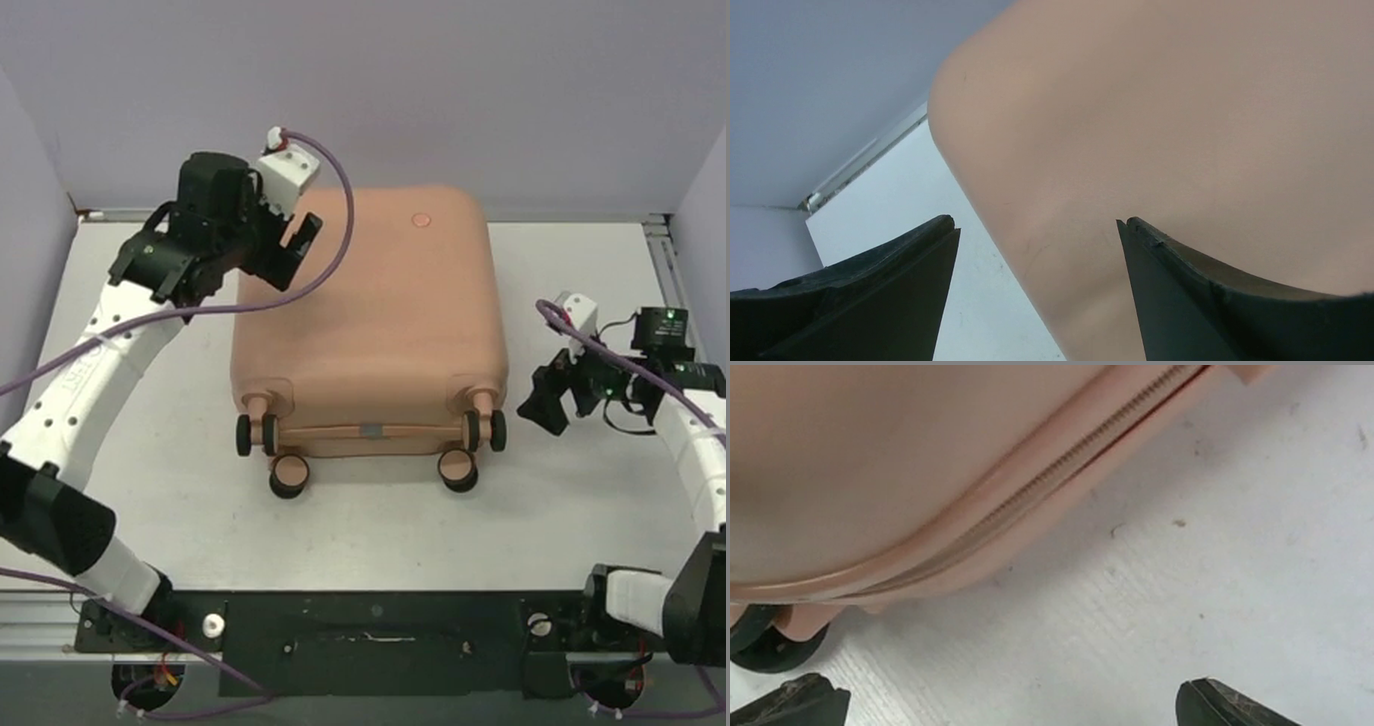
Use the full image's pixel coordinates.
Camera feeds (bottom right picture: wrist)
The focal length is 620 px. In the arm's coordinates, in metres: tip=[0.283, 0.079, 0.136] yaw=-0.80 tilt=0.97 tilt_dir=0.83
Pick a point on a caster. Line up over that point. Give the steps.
Caster: at (741, 632)
Going straight down, the gripper lands at: (1036, 683)
Offset right in the image: about -0.113 m
Offset up in the image: about 0.020 m
Image right, in the arm's axes = (cos(yaw), sin(yaw)) = (cos(-0.80), sin(-0.80)) = (0.697, -0.717)
Image up, in the arm's axes = (-sin(yaw), cos(yaw)) = (0.717, 0.697)
Move = offset right * image right + offset up * image up = -0.113 * (0.697, -0.717) + 0.020 * (0.717, 0.697) = (-0.064, 0.095) m
New position = tip + move = (0.283, 0.079) + (-0.064, 0.095) = (0.219, 0.174) m
Length of the move = sqrt((-0.064)^2 + 0.095^2) = 0.115 m
Lined up to begin with (within 0.02 m)? 0.115 >= 0.02, so no
